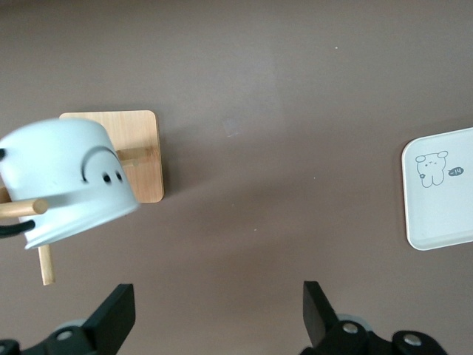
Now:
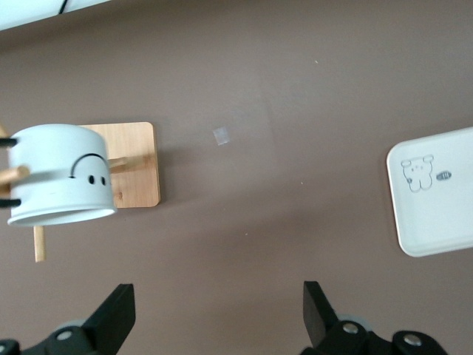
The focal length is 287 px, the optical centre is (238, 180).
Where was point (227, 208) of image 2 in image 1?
[235, 204]
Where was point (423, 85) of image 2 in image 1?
[445, 77]
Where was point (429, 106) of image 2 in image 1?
[449, 100]
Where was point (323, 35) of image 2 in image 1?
[345, 18]
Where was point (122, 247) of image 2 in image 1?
[122, 244]
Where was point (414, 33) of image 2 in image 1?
[442, 19]
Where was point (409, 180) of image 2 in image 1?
[422, 176]
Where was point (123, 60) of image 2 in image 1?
[119, 37]
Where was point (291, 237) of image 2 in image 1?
[301, 233]
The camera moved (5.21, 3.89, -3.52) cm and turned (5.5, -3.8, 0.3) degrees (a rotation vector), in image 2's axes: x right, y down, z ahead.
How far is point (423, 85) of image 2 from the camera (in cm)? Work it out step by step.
Same point in image 1: (445, 77)
Lens distortion: small
Corrected for the turn = (445, 77) rotated by (-5.5, 3.8, -0.3) degrees = (468, 102)
Shift in x = 468 - 423 = 45 px
Pixels from centre = 468 - 238 = 230 px
Depth = (focal length * move right - pixels from centre * move ahead) / shift = (287 * 5.21 - 230 * (-3.52)) / 45 = (1495.27 - (-809.6)) / 45 = 2304.87 / 45 = 51.2 cm
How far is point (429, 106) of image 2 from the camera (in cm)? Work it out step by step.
Same point in image 1: (449, 100)
Lens distortion: small
Corrected for the turn = (449, 100) rotated by (-5.5, 3.8, -0.3) degrees = (474, 124)
Shift in x = 474 - 429 = 45 px
Pixels from centre = 474 - 238 = 236 px
Depth = (focal length * move right - pixels from centre * move ahead) / shift = (287 * 5.21 - 236 * (-3.52)) / 45 = (1495.27 - (-830.72)) / 45 = 2325.99 / 45 = 51.7 cm
